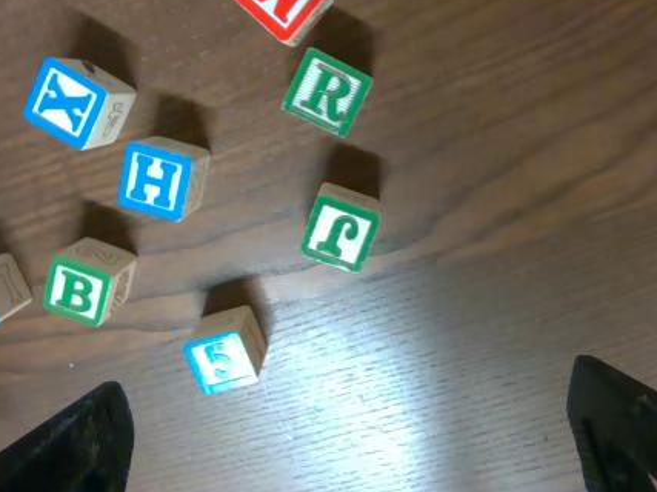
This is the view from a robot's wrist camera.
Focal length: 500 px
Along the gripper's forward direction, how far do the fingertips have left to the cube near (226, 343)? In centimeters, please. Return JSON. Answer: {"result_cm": 13}
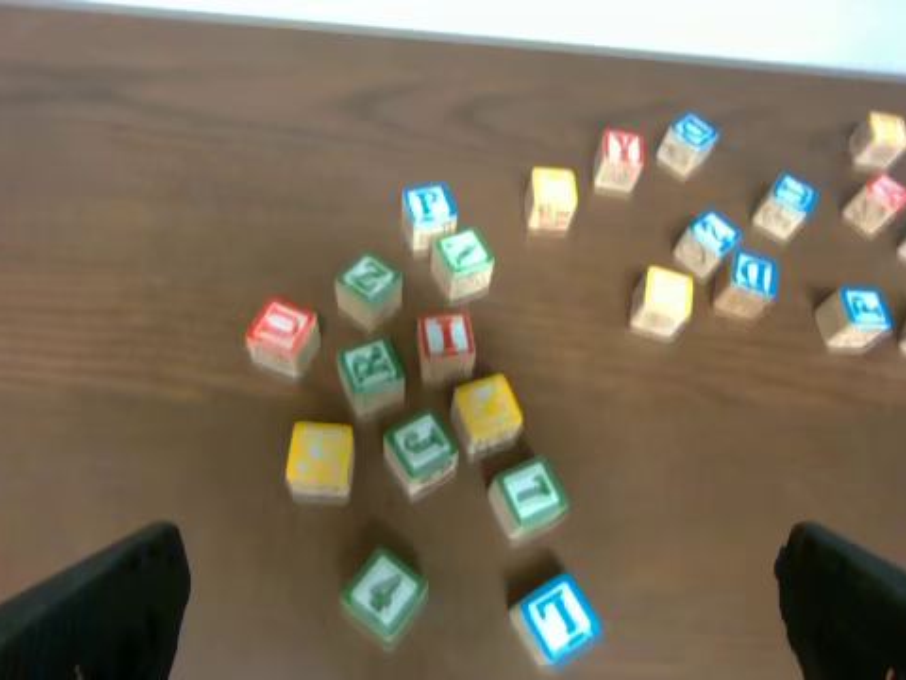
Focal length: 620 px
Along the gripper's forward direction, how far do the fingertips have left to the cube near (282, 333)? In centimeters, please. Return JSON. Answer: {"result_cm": 24}
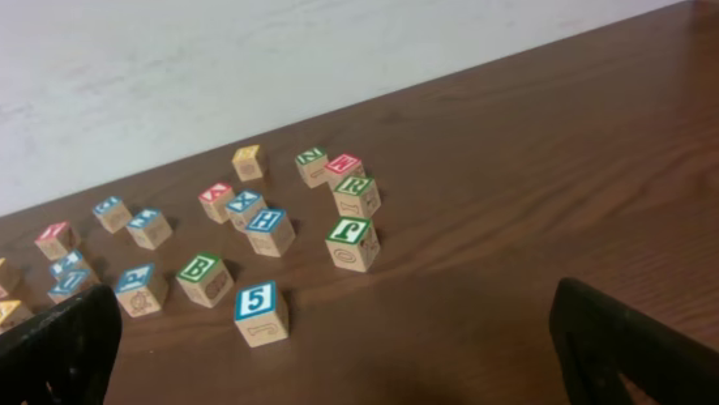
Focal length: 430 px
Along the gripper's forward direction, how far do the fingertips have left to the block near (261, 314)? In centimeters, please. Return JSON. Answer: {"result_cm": 15}
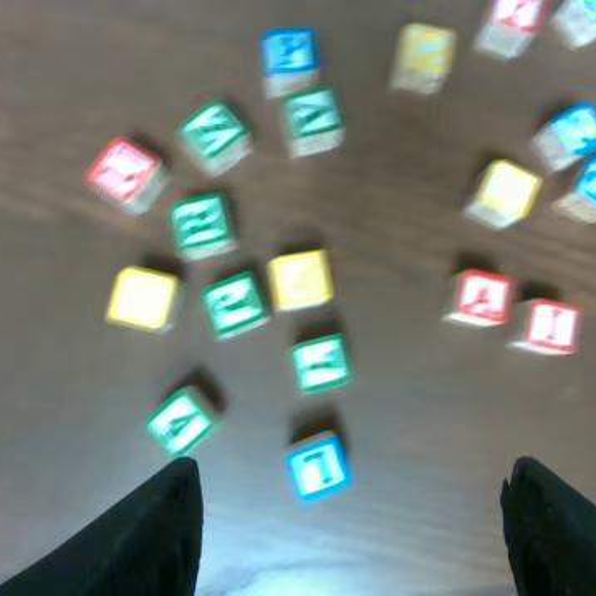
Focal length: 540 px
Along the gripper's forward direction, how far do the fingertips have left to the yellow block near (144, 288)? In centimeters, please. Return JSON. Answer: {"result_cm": 21}
